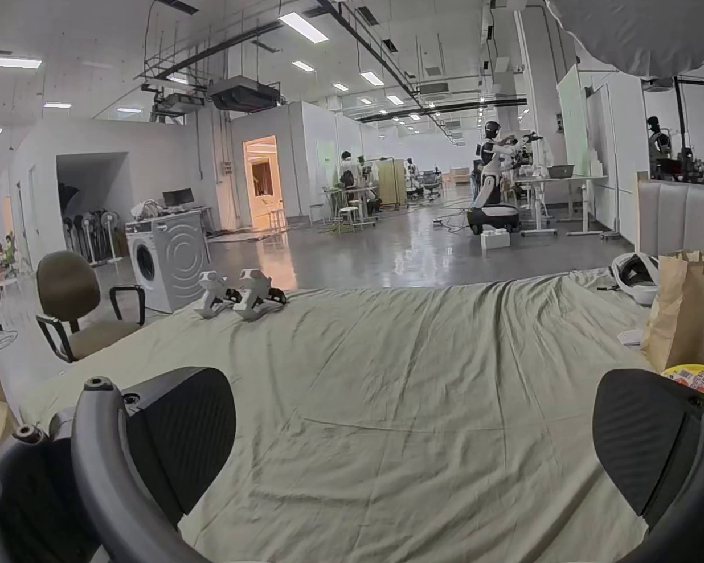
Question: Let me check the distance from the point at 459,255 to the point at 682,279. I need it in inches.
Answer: roughly 125.5 in

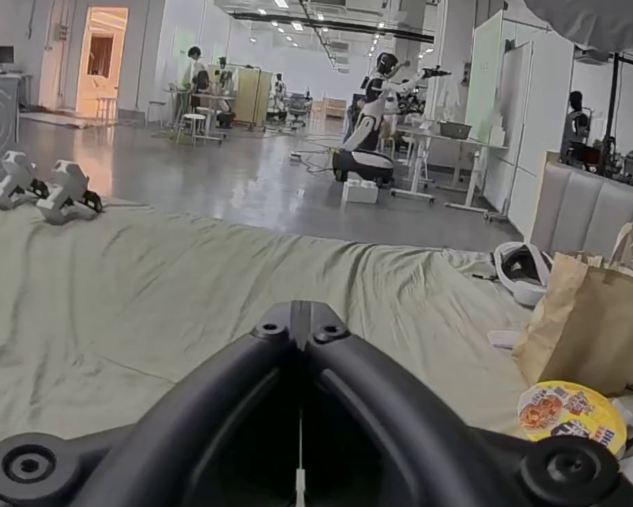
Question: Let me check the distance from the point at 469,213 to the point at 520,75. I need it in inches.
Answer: roughly 59.7 in

